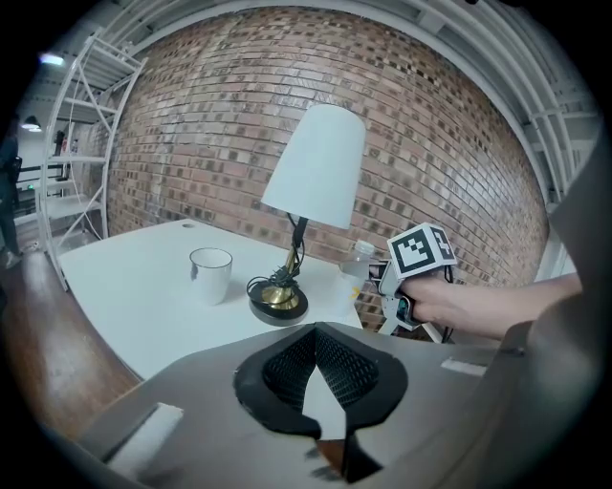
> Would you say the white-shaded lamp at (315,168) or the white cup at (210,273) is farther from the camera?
white cup
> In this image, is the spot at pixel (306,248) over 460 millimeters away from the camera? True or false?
True
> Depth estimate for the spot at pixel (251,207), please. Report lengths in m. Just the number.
0.604
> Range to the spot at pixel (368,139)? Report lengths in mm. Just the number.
510
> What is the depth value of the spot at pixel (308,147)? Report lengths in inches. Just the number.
6.8
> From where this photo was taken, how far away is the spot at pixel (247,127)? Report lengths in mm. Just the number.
502
